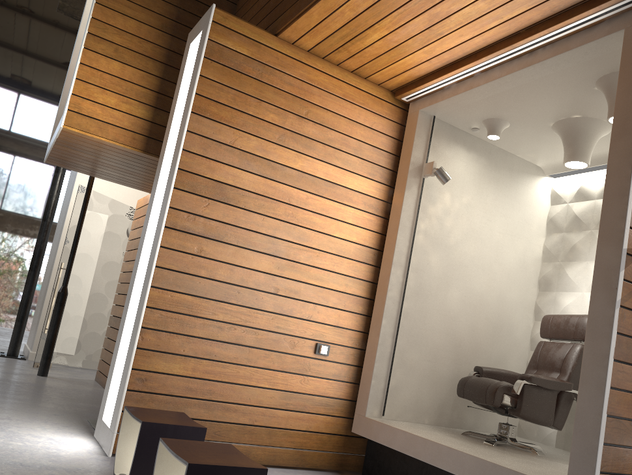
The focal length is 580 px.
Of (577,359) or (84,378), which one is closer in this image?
(577,359)

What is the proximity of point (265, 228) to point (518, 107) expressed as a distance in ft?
6.81

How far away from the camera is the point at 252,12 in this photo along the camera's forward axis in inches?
195

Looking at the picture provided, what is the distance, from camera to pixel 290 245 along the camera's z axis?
425cm

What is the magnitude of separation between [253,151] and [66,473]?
236 centimetres

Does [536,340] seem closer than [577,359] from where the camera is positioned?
No

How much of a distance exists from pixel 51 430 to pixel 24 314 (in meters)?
4.33

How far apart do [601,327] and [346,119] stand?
2.49 metres

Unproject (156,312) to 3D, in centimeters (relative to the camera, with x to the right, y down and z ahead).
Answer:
(-104, 49, 373)

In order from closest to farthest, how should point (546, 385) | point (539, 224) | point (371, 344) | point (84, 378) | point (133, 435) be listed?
point (133, 435) → point (546, 385) → point (371, 344) → point (539, 224) → point (84, 378)

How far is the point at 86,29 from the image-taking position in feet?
15.7

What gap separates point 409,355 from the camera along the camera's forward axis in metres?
4.51

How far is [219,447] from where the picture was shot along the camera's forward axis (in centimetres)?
256

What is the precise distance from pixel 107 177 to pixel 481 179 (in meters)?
3.82

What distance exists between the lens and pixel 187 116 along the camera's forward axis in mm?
3931

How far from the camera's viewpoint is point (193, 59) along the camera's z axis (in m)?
4.22

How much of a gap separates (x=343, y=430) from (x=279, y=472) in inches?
25.2

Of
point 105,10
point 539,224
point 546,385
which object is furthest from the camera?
point 539,224

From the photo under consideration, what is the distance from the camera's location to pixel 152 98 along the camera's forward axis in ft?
16.4

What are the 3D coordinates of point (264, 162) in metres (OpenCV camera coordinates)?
(-0.37, -0.54, 4.20)

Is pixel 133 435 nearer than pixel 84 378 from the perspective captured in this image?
Yes

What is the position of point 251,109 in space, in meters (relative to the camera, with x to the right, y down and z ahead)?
(-0.46, -0.91, 4.17)

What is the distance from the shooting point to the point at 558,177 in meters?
5.44
